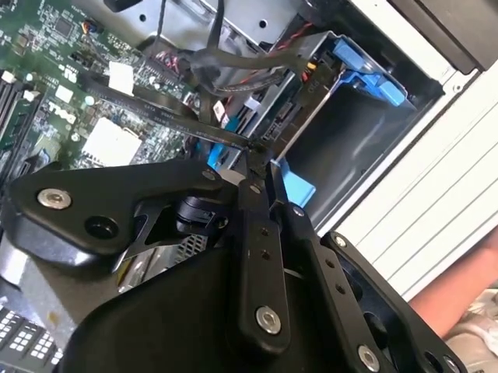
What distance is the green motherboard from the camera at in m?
0.294 m
